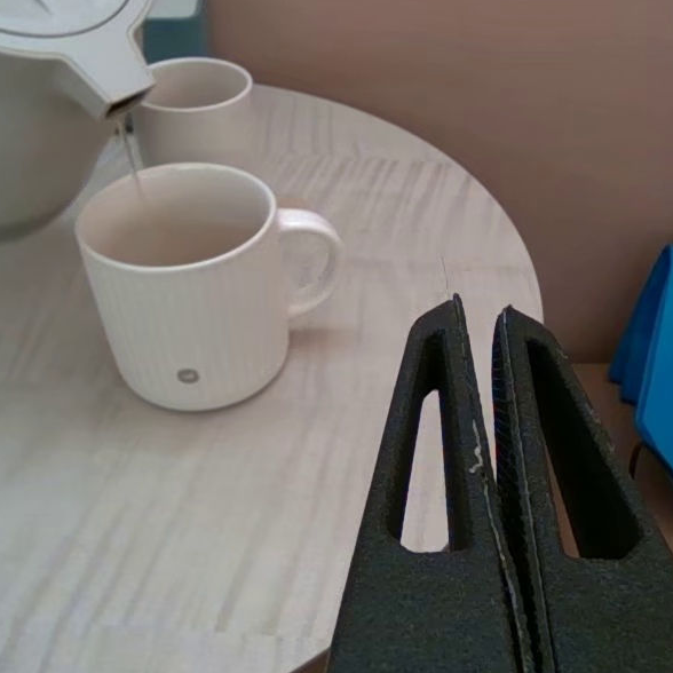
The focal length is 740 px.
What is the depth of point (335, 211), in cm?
53.8
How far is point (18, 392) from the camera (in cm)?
39.4
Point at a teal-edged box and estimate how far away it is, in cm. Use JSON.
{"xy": [175, 25], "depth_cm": 55.5}
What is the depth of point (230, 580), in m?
0.315
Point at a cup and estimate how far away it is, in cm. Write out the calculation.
Pixel: (180, 229)
Endpoints: (99, 314), (340, 239)
Apparent size = √((340 - 99)² + (314 - 239)²) = 252 px
Actual size ≈ 12.3 cm
Depth = focal length · actual size / apparent size = 740 · 12.3 / 252 = 36.1 cm
